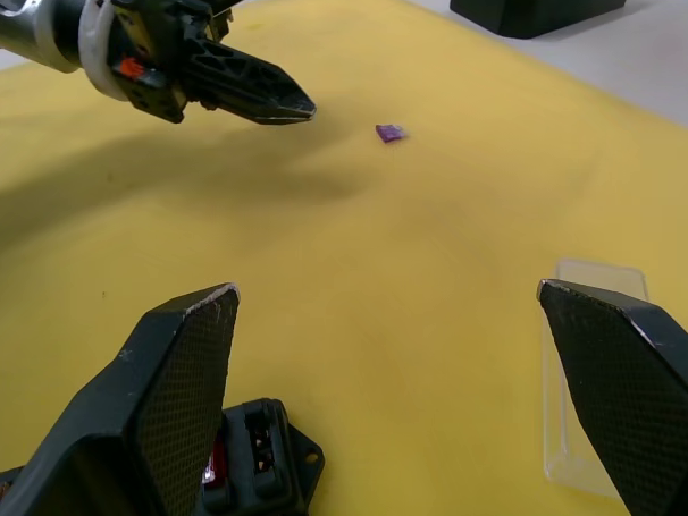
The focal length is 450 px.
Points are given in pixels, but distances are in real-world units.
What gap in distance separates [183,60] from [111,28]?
38 mm

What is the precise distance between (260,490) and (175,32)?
216mm

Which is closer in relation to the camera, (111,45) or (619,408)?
(619,408)

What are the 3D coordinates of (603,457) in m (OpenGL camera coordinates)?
(0.046, -0.036, -0.078)

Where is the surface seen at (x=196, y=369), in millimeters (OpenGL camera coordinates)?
(-25, -19, -76)

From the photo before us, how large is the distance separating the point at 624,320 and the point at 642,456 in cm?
2.1

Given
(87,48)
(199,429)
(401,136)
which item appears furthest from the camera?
(401,136)

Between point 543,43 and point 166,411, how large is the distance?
521 mm

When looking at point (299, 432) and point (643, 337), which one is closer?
point (643, 337)

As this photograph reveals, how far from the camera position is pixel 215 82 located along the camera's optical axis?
9.46 inches

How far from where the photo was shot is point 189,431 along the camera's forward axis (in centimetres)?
7.2

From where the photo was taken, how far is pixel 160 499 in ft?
0.206

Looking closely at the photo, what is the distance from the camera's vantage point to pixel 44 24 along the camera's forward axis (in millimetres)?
239

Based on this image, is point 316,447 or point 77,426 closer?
point 77,426

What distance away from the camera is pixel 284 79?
248mm

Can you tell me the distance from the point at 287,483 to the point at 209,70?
20.3 cm

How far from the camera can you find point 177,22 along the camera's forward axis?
22.5 centimetres

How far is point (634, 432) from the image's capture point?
7.0 centimetres

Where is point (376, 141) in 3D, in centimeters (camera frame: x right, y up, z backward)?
(2.3, 8.5, -32.4)

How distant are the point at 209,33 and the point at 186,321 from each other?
0.731 feet

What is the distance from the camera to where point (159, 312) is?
2.99 inches

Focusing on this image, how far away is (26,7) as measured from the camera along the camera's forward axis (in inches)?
9.31

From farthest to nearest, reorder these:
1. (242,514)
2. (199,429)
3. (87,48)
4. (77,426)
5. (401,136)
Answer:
(401,136) → (87,48) → (242,514) → (199,429) → (77,426)
